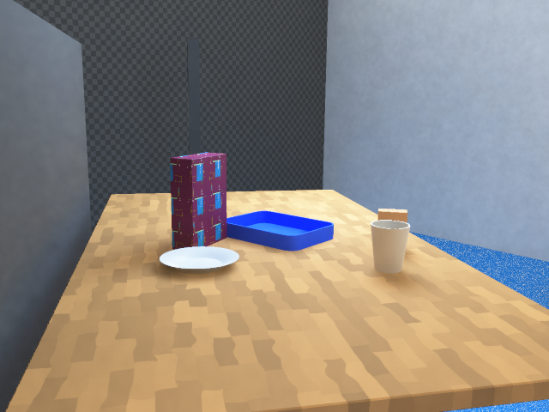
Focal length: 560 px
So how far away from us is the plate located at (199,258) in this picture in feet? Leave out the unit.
4.2
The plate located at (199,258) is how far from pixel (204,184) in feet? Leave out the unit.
0.6
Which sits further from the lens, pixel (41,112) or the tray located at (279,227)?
tray located at (279,227)
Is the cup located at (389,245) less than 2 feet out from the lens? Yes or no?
No
